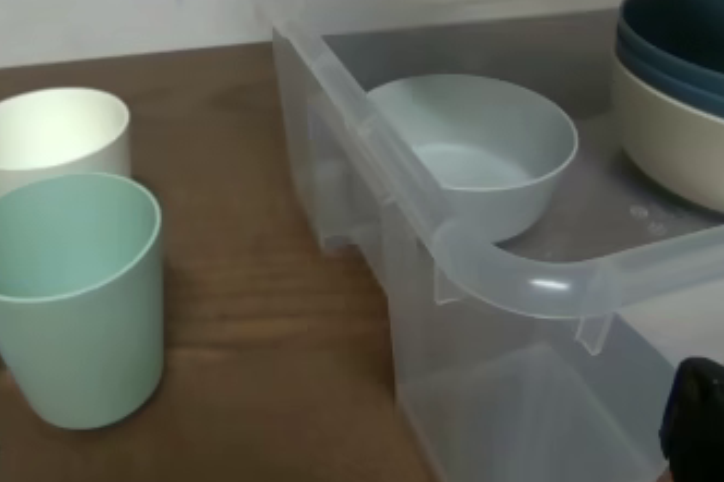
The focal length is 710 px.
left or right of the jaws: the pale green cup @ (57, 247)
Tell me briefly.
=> Should be left.
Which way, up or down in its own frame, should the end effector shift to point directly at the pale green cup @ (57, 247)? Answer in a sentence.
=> The gripper should go down.
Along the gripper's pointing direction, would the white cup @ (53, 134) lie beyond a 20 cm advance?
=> yes
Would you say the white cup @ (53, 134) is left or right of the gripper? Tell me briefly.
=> Left, as far as I can tell.
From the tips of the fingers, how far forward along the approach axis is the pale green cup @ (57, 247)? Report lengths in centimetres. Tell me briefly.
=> Roughly 18.7 cm.
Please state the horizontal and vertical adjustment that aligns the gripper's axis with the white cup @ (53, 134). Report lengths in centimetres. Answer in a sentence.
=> You'd move 13.3 cm to the left and 8.1 cm down.
